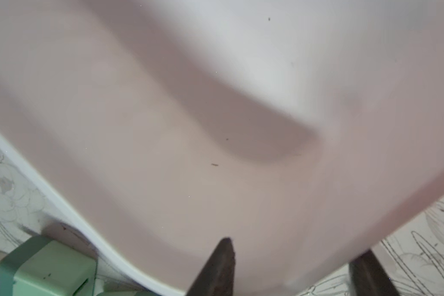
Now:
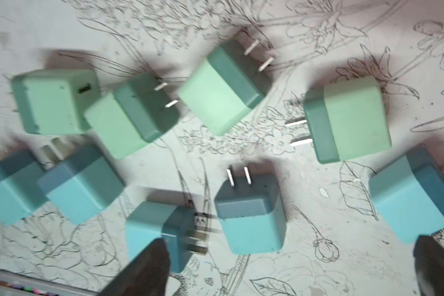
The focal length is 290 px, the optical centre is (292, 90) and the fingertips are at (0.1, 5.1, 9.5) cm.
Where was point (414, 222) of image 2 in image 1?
out of view
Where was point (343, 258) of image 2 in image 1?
out of view
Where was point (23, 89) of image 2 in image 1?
[11, 282]
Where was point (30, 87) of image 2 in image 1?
[19, 282]
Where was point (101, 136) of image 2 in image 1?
out of view
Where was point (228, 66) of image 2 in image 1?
out of view
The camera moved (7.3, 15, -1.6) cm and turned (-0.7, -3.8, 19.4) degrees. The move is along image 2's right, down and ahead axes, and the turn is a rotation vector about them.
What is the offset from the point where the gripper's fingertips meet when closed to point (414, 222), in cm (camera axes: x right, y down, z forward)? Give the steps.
Same point in image 1: out of view, so can't triangulate
Depth ~ 18.2 cm
Right of the camera ~ 7.6 cm
Down from the camera ~ 7.7 cm
Offset = (right, down, depth) - fingertips = (7.6, 7.7, 18.2) - (0.1, 5.1, 9.5) = (7.5, 2.6, 8.7) cm
Would closing now pinch that exact spot? no
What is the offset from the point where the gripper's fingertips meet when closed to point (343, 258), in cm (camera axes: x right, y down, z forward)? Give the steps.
Same point in image 1: out of view, so can't triangulate
Depth ~ 22.9 cm
Right of the camera ~ 4.0 cm
Down from the camera ~ 12.3 cm
Offset = (right, down, depth) - fingertips = (4.0, 12.3, 22.9) - (0.1, 5.1, 9.5) = (3.9, 7.2, 13.4) cm
Would closing now pinch that exact spot? no
